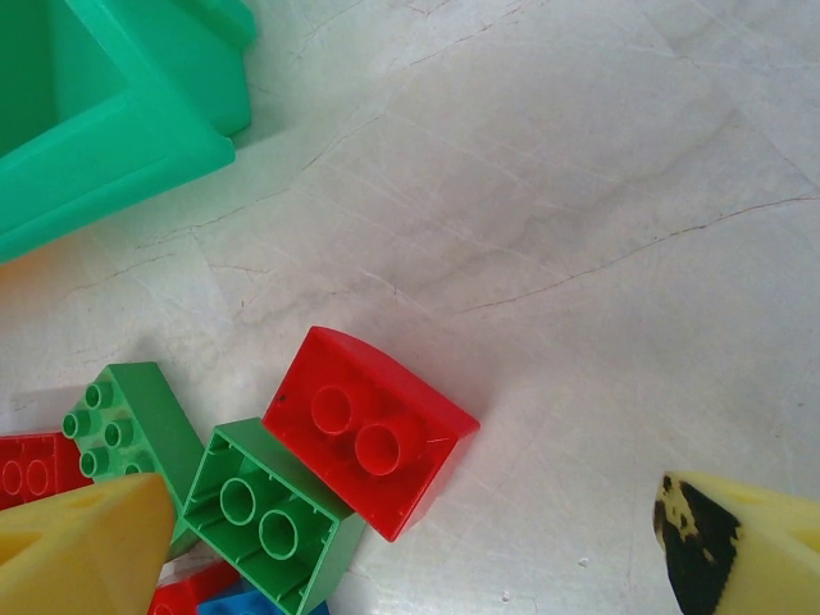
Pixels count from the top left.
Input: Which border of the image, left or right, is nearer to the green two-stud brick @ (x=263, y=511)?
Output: left
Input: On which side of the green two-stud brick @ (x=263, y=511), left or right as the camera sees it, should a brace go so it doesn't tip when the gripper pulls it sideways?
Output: right
